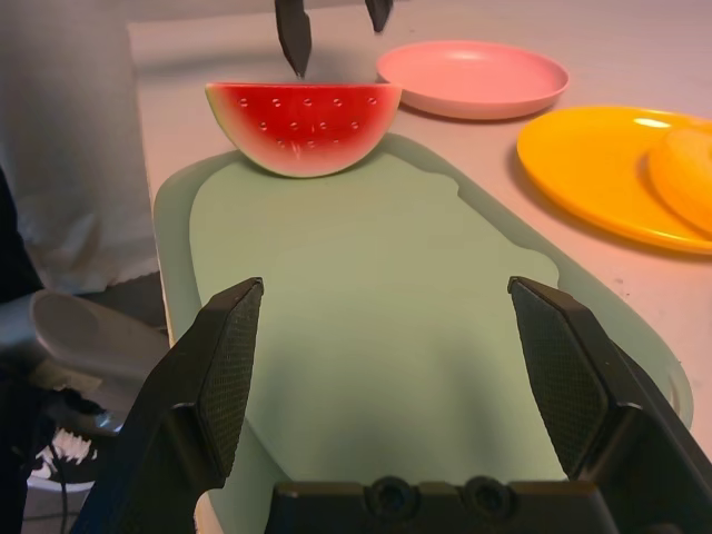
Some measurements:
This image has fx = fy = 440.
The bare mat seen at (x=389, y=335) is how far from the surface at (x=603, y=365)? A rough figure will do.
It's about 14 centimeters.
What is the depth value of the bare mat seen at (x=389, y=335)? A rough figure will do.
Close to 22 centimeters.
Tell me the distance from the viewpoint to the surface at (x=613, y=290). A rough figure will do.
Depth: 24 centimeters.
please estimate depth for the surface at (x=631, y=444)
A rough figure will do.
The surface at (x=631, y=444) sits about 8 centimeters away.
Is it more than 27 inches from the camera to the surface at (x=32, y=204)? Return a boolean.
True
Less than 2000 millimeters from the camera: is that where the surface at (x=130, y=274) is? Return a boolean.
True
